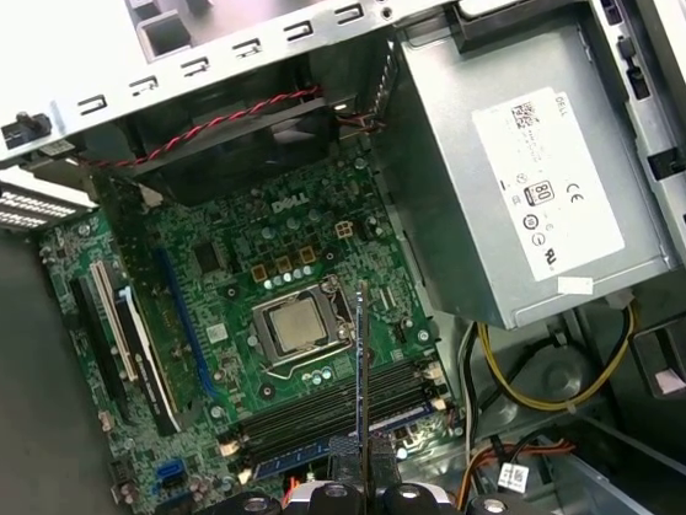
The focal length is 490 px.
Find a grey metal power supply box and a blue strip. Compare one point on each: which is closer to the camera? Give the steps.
Grey metal power supply box: pixel (526, 207), depth ≈ 21.0 cm
Blue strip: pixel (160, 252), depth ≈ 34.1 cm
Comparison: 21.0 < 34.1
Answer: grey metal power supply box
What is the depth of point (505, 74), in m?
0.212
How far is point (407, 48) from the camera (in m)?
0.213
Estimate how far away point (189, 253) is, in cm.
35.0
